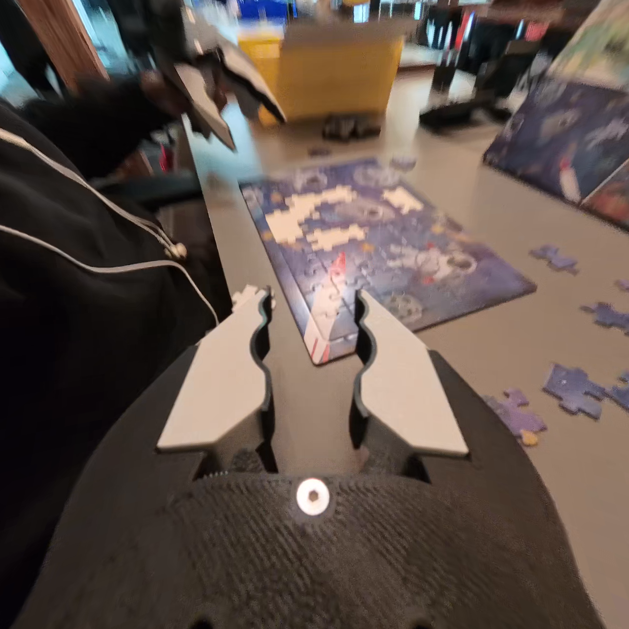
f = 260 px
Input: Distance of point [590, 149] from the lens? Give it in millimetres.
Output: It's roughly 307 mm from the lens.
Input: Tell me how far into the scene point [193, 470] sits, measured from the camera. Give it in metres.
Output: The depth is 0.058 m.
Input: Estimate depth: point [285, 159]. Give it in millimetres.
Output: I'd estimate 410 mm.
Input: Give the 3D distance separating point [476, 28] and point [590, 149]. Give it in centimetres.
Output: Approximately 250.6 cm.
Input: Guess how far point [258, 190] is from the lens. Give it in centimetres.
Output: Estimated at 35.0 cm.
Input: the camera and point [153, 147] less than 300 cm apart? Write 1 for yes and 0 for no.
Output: 1
